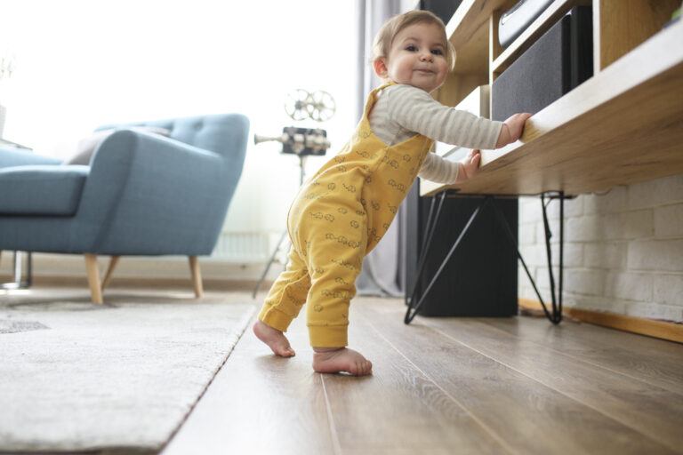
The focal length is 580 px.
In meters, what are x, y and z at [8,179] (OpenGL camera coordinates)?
(-1.15, 0.16, -2.01)

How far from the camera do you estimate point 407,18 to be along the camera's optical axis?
1069mm

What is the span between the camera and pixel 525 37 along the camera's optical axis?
118 cm

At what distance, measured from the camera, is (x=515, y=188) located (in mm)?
1540

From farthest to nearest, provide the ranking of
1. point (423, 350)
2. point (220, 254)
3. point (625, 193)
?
1. point (220, 254)
2. point (625, 193)
3. point (423, 350)

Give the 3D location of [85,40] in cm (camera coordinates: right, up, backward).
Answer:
(-144, 105, -329)

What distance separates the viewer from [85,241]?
1.95 metres

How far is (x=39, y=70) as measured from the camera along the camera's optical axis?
3242 millimetres

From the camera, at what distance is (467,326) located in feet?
5.32

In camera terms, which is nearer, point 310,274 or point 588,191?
point 310,274

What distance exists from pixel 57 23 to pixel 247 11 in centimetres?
108

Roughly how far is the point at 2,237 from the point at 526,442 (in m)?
1.99

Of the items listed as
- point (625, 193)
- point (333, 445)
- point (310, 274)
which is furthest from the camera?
point (625, 193)

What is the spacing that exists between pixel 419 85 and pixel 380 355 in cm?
51

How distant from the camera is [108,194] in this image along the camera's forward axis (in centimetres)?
194

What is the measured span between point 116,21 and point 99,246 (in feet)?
6.04

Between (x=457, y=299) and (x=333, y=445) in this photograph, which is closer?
(x=333, y=445)

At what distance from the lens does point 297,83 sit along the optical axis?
3203mm

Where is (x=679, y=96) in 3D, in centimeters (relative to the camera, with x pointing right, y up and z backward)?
(38, 15, -66)

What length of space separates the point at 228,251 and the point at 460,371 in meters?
2.33

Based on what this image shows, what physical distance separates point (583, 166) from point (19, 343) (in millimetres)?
1158

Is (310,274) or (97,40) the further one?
(97,40)

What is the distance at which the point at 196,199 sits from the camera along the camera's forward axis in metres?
2.33
